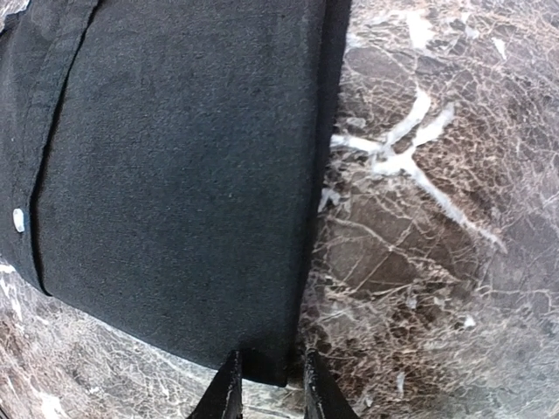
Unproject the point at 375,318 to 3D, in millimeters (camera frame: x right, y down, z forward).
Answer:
(34, 35, 89)

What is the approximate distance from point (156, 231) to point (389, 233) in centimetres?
8.0

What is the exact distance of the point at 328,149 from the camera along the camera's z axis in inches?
3.66

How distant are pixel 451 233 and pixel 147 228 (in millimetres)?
105

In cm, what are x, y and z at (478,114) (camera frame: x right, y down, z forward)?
(6.7, -3.1, 7.8)

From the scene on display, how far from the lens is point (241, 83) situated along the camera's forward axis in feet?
0.300

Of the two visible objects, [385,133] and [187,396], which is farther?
[187,396]

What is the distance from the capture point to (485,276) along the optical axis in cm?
7.8

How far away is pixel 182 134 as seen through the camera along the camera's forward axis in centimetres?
9.9

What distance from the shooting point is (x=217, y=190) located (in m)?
0.097

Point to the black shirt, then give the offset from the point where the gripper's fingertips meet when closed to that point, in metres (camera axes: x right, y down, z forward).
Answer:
(175,175), offset (-0.034, -0.064, 0.007)

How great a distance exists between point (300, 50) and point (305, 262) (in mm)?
68

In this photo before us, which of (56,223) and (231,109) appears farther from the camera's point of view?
(56,223)

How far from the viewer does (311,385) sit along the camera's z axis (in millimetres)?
72

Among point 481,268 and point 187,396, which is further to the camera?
point 187,396

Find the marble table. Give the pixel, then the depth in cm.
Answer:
(437,262), 8.3 cm

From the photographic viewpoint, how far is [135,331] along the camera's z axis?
0.113 m

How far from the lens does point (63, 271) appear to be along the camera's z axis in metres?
0.122

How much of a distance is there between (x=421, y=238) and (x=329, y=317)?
0.039 metres
